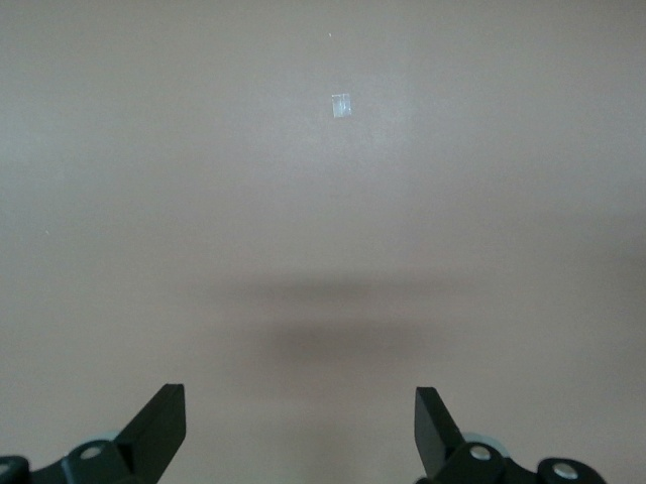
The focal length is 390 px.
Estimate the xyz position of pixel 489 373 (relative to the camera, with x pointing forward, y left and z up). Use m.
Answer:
(0.579, -0.242, -0.189)

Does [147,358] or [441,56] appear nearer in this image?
[441,56]

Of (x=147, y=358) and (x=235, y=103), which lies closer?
(x=235, y=103)

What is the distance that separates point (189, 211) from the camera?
1.860ft

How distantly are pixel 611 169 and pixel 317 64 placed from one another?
1.390ft

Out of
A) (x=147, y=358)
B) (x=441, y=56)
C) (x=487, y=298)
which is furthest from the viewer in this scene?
(x=147, y=358)

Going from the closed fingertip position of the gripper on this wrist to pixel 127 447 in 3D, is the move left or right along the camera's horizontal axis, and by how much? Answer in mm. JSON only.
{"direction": "left", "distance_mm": 48}

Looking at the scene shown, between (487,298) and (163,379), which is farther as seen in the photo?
(163,379)

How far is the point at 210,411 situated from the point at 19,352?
1.045 feet

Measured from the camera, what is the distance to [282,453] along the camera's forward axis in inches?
24.33

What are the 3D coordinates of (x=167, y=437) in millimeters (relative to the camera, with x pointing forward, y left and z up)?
(134, 55, -66)

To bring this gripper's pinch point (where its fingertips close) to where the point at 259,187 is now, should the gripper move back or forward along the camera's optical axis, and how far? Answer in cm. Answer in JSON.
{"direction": "forward", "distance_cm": 39.2}

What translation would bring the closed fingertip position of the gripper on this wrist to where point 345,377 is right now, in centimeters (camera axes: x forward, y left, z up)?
(42.8, -4.0, -13.7)

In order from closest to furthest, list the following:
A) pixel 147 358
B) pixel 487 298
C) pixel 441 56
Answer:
pixel 441 56
pixel 487 298
pixel 147 358

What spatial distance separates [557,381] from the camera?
0.575m

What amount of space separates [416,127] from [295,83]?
17.6 cm

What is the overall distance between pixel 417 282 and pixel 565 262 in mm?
210

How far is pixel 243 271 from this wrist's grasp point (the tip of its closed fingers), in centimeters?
42.7

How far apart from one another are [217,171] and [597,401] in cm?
65.2

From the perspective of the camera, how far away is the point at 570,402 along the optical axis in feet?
1.898

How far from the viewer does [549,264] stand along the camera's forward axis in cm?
55.0

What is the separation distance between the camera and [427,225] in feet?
1.810

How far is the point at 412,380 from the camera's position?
0.587 meters

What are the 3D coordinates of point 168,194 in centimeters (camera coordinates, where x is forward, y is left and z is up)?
(56.5, 22.9, 7.6)

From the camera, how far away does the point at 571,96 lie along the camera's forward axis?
0.515 m

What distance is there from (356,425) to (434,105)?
1.588ft

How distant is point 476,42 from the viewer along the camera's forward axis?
51.2cm
